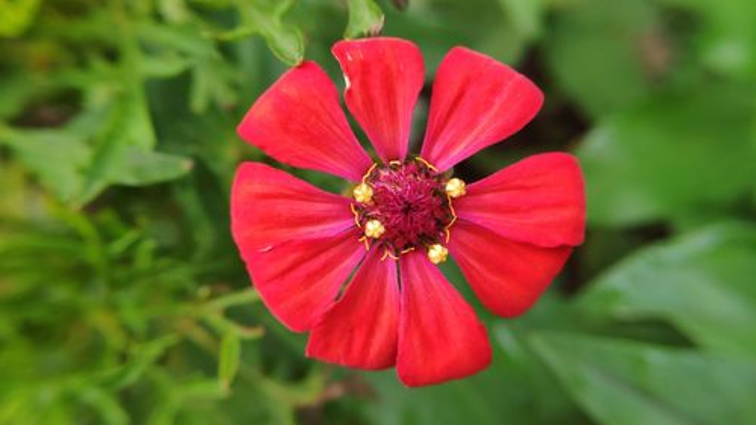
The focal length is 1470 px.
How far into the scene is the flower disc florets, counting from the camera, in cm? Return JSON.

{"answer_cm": 21.8}

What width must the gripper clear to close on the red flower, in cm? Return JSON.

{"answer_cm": 4.9}

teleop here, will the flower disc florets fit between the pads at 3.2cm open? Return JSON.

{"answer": true}

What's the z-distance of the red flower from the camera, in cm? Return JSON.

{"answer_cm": 21.7}

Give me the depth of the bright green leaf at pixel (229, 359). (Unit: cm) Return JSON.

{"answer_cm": 23.0}

